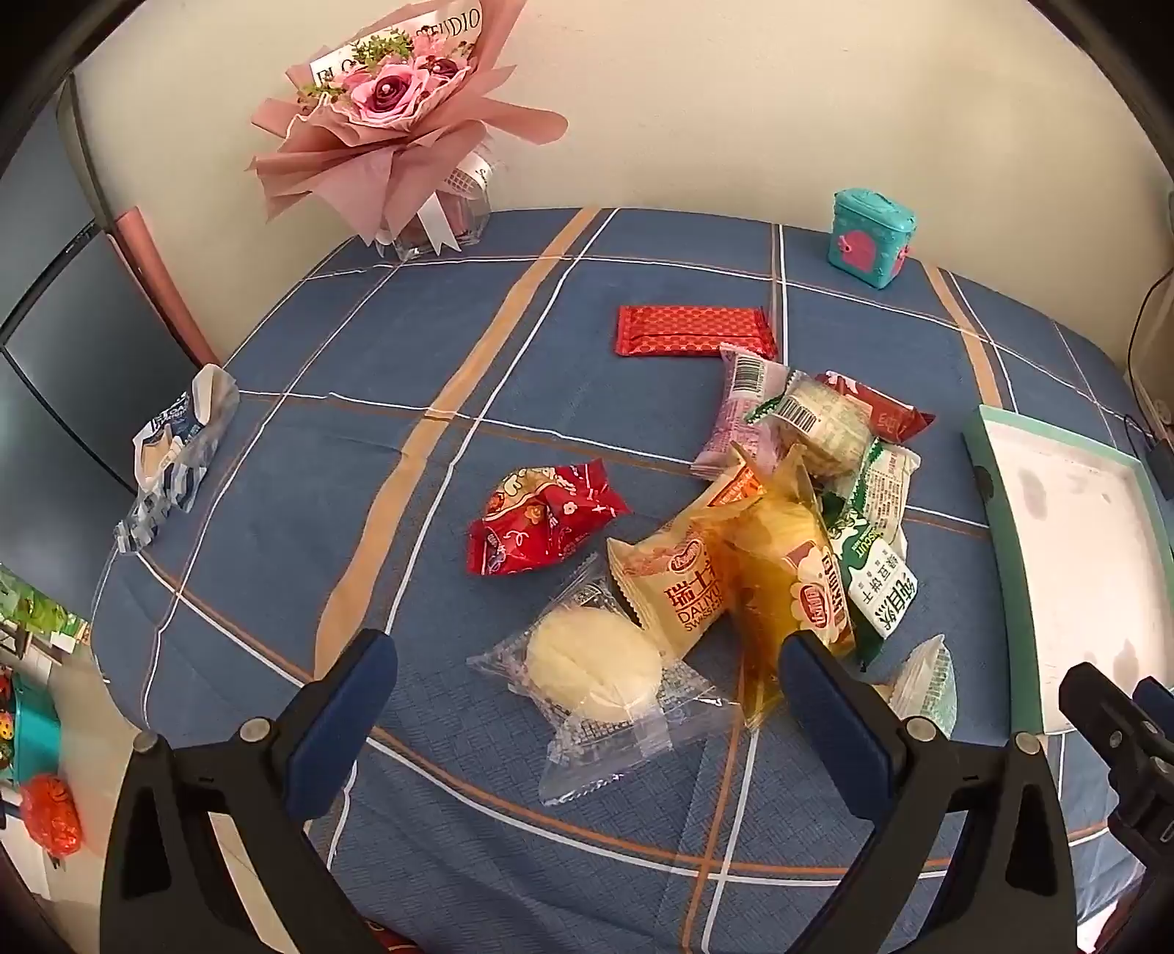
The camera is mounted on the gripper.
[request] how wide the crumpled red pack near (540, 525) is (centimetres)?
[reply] 4.9 centimeters
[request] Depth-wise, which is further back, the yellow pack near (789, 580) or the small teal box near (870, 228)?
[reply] the small teal box
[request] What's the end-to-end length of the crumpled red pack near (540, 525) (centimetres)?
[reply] 7.9 centimeters
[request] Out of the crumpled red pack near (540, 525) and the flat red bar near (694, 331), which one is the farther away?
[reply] the flat red bar
